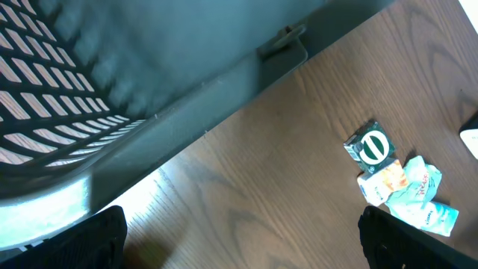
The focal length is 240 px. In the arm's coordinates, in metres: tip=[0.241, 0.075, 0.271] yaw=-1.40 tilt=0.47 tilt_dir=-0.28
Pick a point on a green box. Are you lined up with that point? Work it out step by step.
Green box: pixel (369, 146)
Where the gripper would land: (200, 151)
Error right in the image: about 0.273 m
Error up in the image: about 0.007 m
Image right, in the arm's axes = (cos(yaw), sin(yaw)) = (cos(-1.40), sin(-1.40)) = (0.170, -0.985)
Image up, in the arm's axes = (-sin(yaw), cos(yaw)) = (0.985, 0.170)
Move = error right * image right + error up * image up = 0.273 * (0.170, -0.985) + 0.007 * (0.985, 0.170) = (0.053, -0.268) m
Goal = tip + move = (0.241, 0.075) + (0.053, -0.268) = (0.294, -0.193) m
Distance to move = sqrt(0.053^2 + (-0.268)^2) = 0.273 m
Lined up (within 0.02 m)? 0.273 >= 0.02, so no
